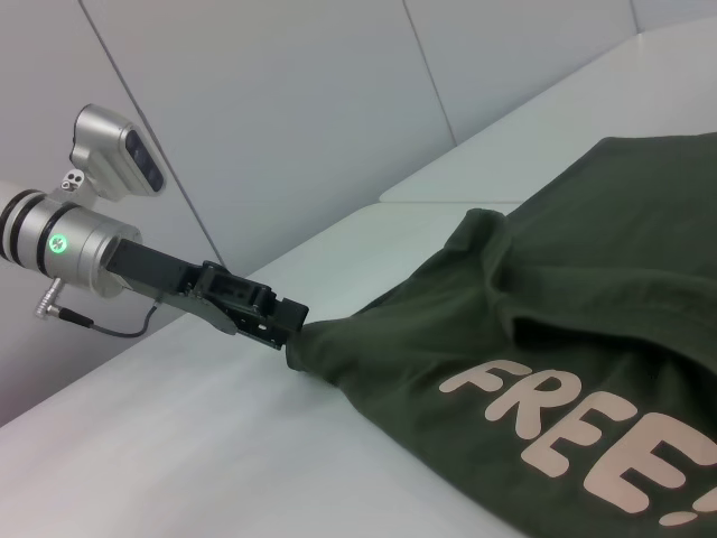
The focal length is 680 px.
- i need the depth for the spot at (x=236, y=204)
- 89.4 centimeters.
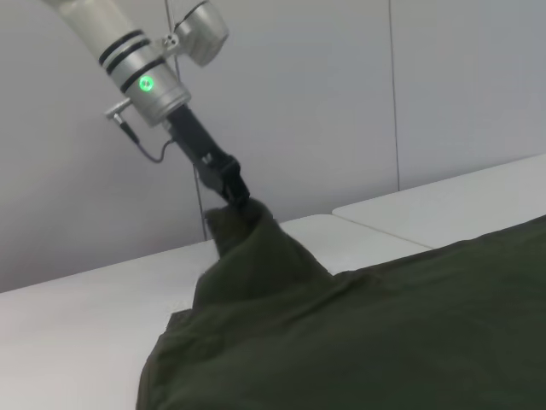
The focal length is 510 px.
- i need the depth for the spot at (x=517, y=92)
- 106.6 centimeters.
